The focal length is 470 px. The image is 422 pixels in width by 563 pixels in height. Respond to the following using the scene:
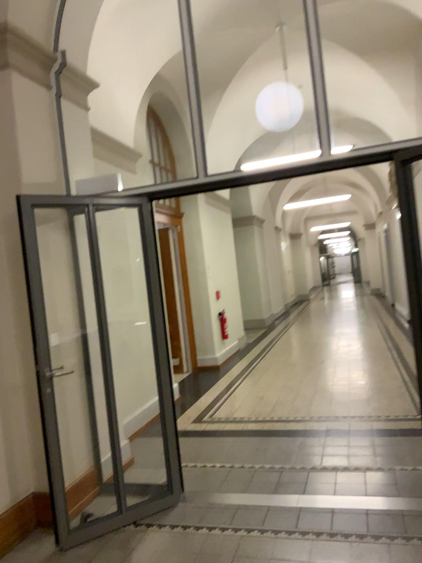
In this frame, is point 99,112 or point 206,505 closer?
point 206,505

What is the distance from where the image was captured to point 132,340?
4.77 m

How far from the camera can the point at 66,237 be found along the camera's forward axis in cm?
335

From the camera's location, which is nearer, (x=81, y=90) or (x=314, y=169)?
(x=314, y=169)

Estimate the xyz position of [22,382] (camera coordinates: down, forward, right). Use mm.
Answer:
(707, 3094, -1240)

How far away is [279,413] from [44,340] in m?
2.79

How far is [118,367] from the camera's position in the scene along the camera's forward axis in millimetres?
4574

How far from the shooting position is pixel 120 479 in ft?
10.3

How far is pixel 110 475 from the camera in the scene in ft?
11.4

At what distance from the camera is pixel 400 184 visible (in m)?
2.69

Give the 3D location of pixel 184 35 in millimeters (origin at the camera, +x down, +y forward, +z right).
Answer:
(-1637, 3201, -173)

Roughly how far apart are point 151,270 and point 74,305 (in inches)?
26.1

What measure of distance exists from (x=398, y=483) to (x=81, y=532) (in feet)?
6.75

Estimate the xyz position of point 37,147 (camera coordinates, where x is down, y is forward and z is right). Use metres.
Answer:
(-0.89, 3.26, -1.20)

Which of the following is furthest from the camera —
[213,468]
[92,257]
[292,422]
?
[292,422]

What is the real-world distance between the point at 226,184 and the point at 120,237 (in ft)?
4.13

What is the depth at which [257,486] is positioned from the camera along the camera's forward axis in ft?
10.7

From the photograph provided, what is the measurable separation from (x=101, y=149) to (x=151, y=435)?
9.40 feet

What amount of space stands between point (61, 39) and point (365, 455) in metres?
3.93

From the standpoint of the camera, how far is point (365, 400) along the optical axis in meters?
4.86

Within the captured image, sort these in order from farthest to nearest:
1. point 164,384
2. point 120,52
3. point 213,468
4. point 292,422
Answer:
point 120,52
point 292,422
point 213,468
point 164,384

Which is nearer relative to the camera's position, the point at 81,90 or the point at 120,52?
the point at 81,90

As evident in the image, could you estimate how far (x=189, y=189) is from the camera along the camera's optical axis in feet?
10.1
